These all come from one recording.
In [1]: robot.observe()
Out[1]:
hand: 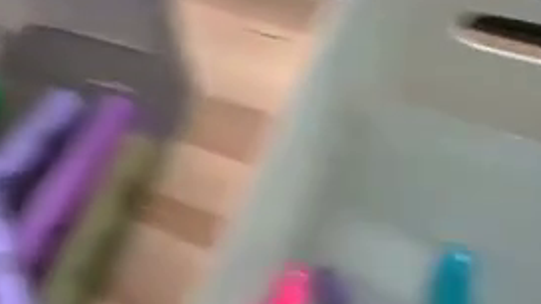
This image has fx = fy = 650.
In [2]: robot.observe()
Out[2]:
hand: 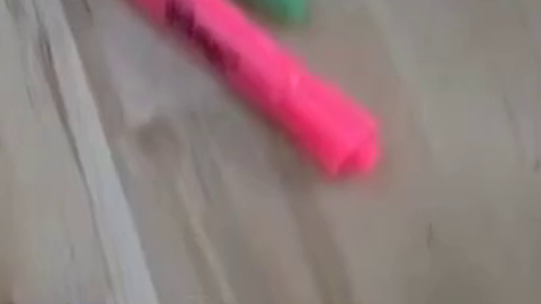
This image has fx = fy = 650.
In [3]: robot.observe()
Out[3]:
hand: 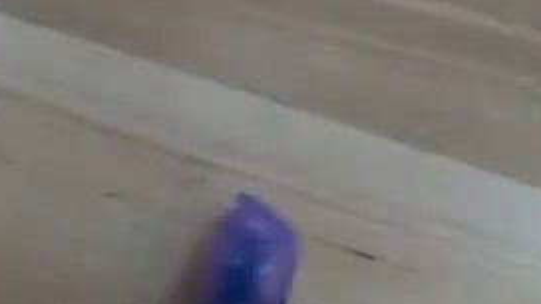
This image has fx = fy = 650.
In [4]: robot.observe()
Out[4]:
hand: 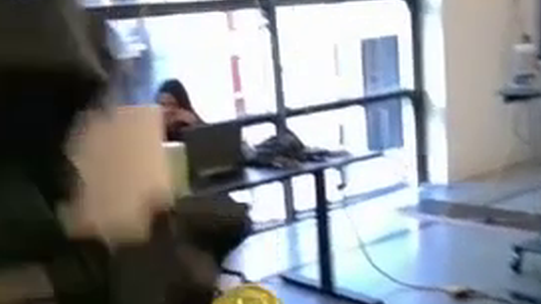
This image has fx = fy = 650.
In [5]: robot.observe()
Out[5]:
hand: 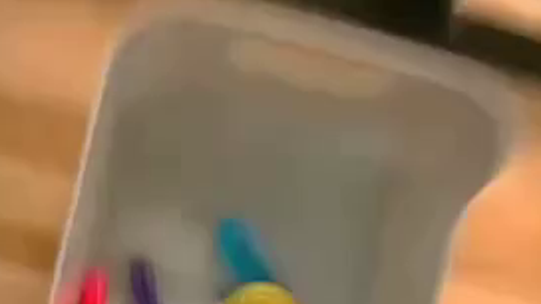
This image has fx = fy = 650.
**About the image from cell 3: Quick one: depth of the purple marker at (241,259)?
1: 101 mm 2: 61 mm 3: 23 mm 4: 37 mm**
1: 101 mm

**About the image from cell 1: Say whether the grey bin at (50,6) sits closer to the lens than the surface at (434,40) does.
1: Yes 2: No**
2: No

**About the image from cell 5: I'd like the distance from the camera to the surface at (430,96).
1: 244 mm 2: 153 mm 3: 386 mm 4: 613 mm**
1: 244 mm

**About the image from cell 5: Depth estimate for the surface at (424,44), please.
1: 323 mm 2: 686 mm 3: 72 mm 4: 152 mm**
1: 323 mm

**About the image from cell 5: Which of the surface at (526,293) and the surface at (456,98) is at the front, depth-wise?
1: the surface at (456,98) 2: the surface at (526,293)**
1: the surface at (456,98)

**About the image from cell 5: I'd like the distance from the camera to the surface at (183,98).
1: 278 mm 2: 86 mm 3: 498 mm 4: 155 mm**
1: 278 mm

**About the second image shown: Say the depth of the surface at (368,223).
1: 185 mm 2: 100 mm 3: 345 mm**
1: 185 mm

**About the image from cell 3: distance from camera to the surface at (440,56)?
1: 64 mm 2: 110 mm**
2: 110 mm

